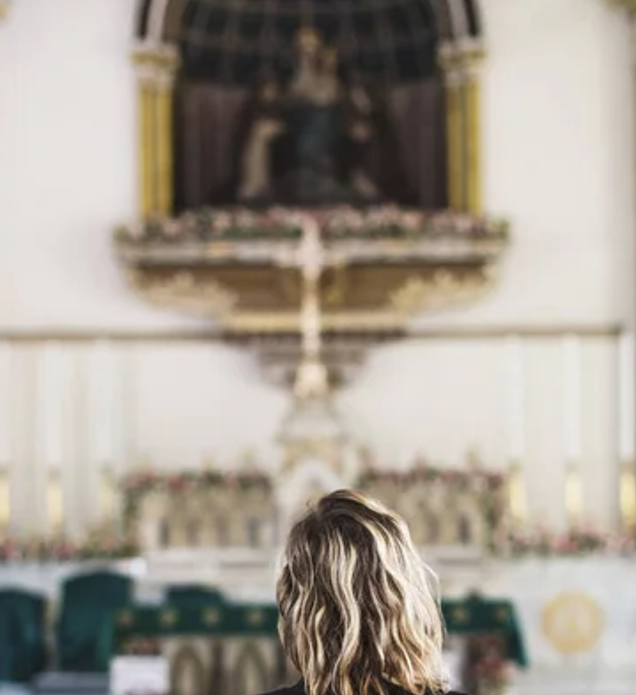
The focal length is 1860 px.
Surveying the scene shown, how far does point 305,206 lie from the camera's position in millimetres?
16024

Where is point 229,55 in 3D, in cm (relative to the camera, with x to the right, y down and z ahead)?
(-79, -260, 1665)

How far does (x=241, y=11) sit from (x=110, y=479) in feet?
14.3

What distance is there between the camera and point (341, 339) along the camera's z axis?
1565 centimetres

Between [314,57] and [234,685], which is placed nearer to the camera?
[234,685]

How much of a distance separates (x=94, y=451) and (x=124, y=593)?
219cm

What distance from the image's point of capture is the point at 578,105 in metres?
16.1

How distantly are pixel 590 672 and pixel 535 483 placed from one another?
226 centimetres

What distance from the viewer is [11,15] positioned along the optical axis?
16.0 m

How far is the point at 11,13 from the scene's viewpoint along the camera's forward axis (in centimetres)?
1600

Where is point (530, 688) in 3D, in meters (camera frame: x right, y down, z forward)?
(1.59, 2.55, 13.82)

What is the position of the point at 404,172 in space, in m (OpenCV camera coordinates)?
(0.77, -1.54, 16.51)

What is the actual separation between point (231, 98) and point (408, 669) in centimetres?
1435

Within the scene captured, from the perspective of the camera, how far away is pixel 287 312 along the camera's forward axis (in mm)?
15531

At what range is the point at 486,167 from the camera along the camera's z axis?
16.0 m

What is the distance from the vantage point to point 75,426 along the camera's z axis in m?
15.8

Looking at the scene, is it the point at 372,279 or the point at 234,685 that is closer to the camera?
the point at 234,685

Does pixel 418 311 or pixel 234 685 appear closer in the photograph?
pixel 234 685

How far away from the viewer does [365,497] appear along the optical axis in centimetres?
253

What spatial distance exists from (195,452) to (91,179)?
2508mm

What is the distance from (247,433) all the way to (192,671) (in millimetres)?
3979
